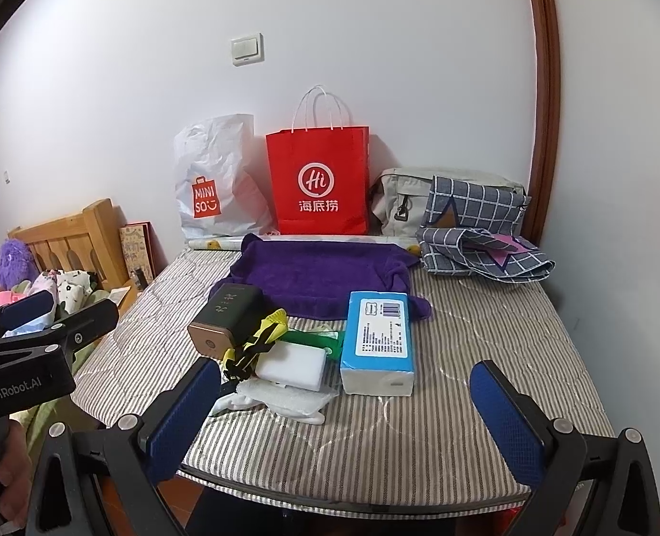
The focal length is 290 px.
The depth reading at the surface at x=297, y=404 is 320 millimetres.
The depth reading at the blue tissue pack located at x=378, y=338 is 365 millimetres.
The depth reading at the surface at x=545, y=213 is 662 millimetres.
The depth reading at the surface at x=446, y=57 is 561 millimetres.
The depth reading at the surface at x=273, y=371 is 338 millimetres.
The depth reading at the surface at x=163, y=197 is 875 millimetres.
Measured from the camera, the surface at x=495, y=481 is 227 millimetres away.
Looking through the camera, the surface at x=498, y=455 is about 255 millimetres away.
